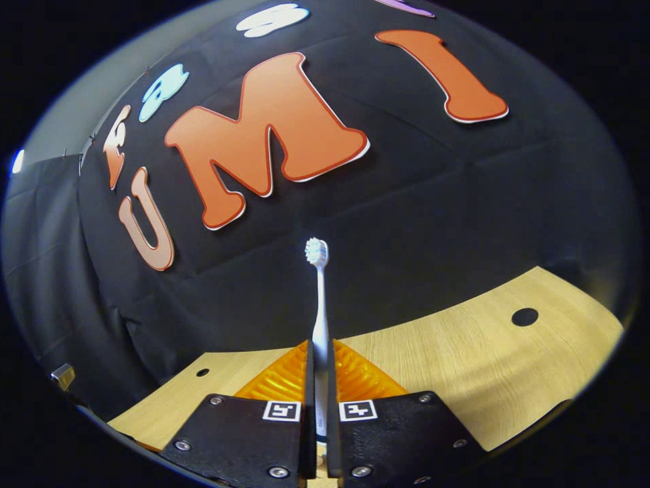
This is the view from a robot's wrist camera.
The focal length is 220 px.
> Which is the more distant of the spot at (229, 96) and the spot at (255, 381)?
As for the spot at (229, 96) and the spot at (255, 381), the farther away is the spot at (229, 96).
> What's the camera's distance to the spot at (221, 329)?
The spot at (221, 329) has a depth from the camera of 57.4cm.
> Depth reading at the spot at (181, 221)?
In this image, the depth of the spot at (181, 221) is roughly 44.3cm.
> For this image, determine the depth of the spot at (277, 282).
The camera sees the spot at (277, 282) at a depth of 44.9cm.
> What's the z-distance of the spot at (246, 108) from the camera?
Along the camera's viewing axis, the spot at (246, 108) is 31.3cm out.
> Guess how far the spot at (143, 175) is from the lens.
The depth of the spot at (143, 175) is 41.4cm.
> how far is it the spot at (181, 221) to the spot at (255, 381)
The spot at (181, 221) and the spot at (255, 381) sit about 49.8cm from each other.
